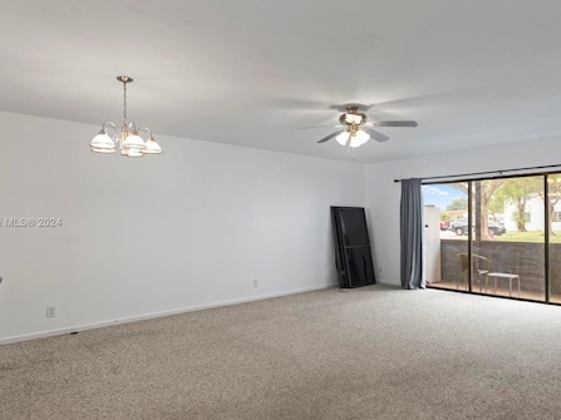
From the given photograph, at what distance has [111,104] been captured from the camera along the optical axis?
4125 millimetres

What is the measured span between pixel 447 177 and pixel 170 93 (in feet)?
16.8

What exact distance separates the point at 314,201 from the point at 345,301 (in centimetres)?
203

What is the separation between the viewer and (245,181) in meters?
6.41

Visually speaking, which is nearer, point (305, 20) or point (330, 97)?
point (305, 20)

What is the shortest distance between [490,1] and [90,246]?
4.76m

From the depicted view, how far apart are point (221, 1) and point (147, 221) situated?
3.75 meters

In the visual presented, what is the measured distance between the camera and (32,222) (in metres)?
4.59

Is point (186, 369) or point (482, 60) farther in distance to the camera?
point (186, 369)

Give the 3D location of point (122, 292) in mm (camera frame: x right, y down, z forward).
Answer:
(-2037, 1079, 5178)

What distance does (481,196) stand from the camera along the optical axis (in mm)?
6649

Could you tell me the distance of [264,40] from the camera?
2.66 m

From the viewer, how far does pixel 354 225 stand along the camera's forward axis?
7.80 m

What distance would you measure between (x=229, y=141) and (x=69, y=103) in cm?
229

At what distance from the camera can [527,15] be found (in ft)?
7.52

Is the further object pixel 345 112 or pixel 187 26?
pixel 345 112

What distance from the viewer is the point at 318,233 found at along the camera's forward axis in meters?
7.38

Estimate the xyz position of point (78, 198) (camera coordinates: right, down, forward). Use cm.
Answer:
(-243, -13, 490)

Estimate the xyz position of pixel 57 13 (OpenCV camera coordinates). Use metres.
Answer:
(-1.27, -1.12, 2.36)

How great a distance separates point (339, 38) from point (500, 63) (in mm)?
1353

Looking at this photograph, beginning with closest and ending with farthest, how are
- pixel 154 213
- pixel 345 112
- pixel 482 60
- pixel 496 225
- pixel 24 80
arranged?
pixel 482 60 < pixel 24 80 < pixel 345 112 < pixel 154 213 < pixel 496 225

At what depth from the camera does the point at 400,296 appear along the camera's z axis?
21.4 ft

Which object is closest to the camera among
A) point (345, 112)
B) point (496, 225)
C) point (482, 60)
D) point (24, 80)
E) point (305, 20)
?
point (305, 20)
